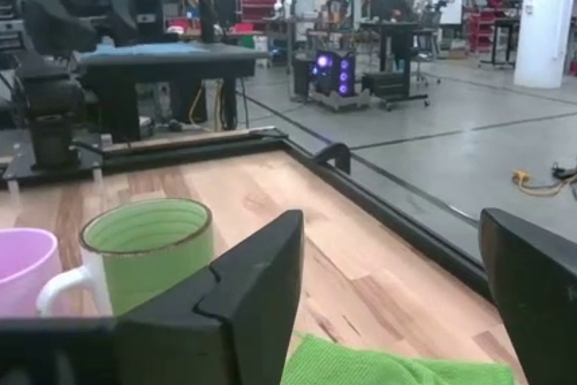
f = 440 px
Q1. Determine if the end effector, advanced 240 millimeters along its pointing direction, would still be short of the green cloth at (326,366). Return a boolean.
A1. False

